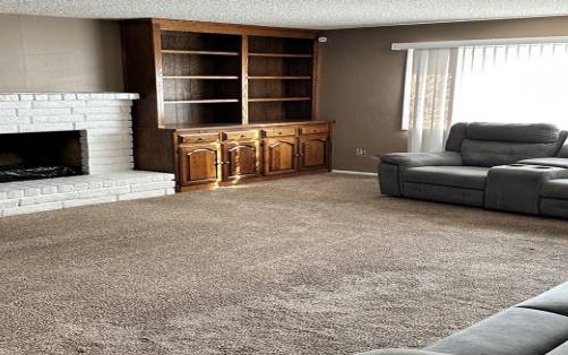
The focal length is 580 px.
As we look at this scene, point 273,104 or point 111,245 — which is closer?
point 111,245

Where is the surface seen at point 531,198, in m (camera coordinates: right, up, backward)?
(2.20, -0.18, -5.52)

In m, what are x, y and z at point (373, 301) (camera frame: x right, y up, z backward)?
(0.48, -0.68, -3.32)

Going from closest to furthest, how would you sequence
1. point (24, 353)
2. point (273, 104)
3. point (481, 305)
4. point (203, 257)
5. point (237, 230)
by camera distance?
point (24, 353), point (481, 305), point (203, 257), point (237, 230), point (273, 104)

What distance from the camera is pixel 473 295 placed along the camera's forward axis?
11.3ft

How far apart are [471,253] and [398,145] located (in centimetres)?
382

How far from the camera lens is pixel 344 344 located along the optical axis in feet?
9.08

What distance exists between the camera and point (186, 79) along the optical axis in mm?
7411

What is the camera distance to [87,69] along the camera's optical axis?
6354mm

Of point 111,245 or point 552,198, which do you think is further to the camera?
point 552,198

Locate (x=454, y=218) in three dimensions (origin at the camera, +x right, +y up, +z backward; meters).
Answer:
(1.49, -0.36, -5.39)

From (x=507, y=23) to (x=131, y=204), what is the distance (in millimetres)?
4838

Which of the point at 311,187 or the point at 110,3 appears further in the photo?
the point at 311,187

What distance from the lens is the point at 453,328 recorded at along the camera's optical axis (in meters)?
2.97

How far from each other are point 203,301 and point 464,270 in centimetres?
173

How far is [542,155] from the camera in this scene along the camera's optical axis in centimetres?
629

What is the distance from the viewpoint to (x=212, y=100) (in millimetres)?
7374

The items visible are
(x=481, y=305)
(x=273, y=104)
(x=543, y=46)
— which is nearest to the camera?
(x=481, y=305)

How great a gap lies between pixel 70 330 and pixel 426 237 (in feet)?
9.36

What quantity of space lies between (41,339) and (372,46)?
6301 mm

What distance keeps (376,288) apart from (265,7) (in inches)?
120

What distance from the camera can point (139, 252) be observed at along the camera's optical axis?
13.6 feet

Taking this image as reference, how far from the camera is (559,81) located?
689cm
